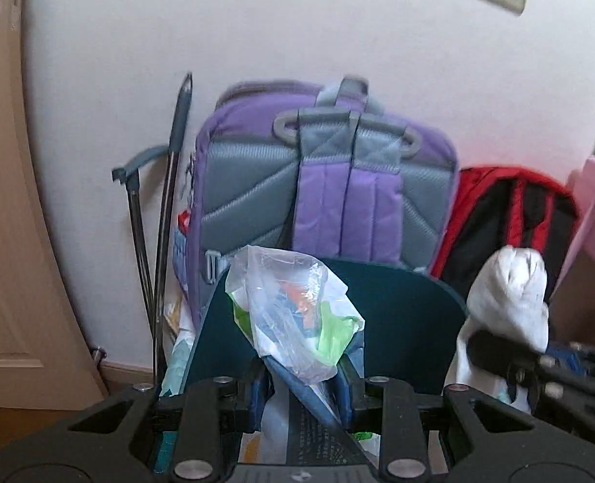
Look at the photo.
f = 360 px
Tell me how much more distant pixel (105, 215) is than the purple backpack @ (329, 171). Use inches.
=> about 9.4 in
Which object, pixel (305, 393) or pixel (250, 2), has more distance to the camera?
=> pixel (250, 2)
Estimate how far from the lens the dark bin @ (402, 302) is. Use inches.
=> about 13.9 in
